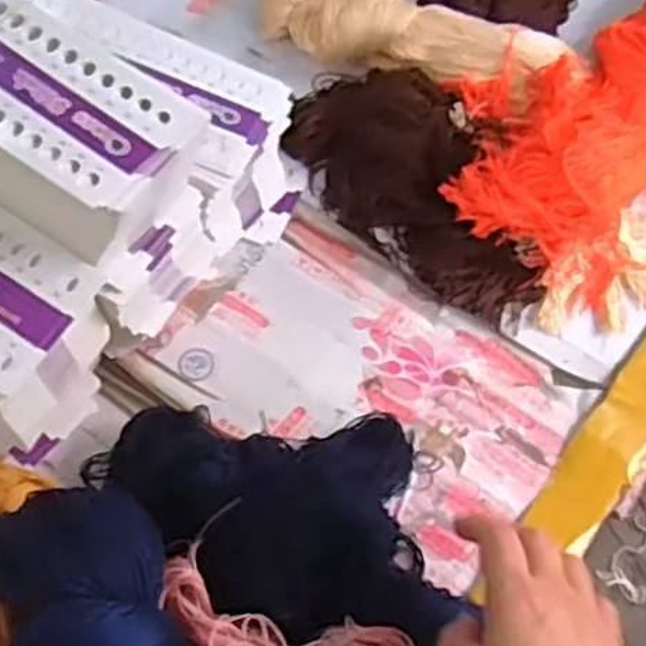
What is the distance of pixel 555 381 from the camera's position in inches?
25.04

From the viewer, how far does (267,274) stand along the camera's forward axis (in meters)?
0.661

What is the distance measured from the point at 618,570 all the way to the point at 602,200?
833 mm

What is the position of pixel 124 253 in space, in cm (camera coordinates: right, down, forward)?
(-11.7, -4.1, 52.7)

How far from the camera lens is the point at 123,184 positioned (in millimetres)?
470

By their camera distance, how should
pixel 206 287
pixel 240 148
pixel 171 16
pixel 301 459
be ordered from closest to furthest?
pixel 301 459 → pixel 240 148 → pixel 206 287 → pixel 171 16

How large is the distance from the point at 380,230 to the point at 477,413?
160mm

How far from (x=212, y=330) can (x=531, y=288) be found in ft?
0.771

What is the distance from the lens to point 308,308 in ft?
2.131

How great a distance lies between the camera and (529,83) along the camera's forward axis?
0.708m

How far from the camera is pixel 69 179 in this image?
465mm

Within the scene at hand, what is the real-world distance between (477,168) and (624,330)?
6.38 inches

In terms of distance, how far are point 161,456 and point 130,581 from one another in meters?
0.123

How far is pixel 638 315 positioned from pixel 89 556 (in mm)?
436

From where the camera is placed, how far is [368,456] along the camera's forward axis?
52.3 centimetres

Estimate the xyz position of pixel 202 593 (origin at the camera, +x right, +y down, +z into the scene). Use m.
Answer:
(-0.063, 0.141, 0.467)

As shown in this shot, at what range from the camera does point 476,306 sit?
65.6 centimetres

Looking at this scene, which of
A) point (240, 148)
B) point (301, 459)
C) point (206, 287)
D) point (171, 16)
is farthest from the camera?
point (171, 16)

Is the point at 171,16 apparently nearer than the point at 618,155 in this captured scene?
No

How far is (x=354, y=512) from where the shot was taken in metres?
0.506

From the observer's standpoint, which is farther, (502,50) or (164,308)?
(502,50)

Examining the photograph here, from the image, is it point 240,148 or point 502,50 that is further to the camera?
point 502,50

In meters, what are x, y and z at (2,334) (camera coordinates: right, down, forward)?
(-0.175, 0.007, 0.484)
